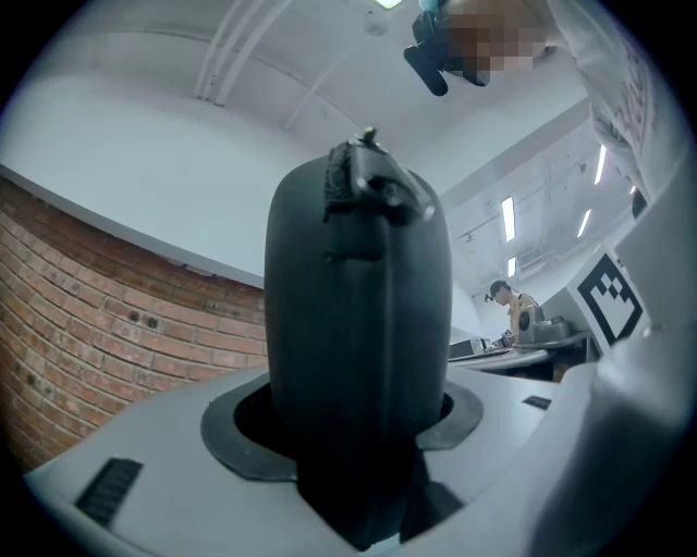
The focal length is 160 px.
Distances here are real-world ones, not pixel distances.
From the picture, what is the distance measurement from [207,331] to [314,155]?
67.61 inches

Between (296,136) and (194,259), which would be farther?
(296,136)

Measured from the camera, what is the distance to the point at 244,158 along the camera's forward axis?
2.562 ft

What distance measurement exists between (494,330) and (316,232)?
4339 mm

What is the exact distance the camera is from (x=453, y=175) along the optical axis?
0.970m

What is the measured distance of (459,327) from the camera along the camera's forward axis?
1916 millimetres

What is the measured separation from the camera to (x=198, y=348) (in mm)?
412

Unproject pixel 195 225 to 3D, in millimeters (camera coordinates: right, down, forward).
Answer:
(-555, -192, 469)

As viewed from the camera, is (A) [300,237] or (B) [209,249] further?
(B) [209,249]

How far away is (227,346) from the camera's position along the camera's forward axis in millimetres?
480

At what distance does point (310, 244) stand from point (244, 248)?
0.656 m

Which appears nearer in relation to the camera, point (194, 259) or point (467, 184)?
point (194, 259)

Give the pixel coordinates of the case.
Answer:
(358, 314)

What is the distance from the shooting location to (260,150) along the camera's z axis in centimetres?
91.3

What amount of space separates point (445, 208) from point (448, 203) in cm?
4.2

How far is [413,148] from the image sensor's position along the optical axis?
140.3cm

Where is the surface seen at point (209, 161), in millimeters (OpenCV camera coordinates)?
(-711, -608, 604)

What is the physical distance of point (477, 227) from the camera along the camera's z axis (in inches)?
81.26
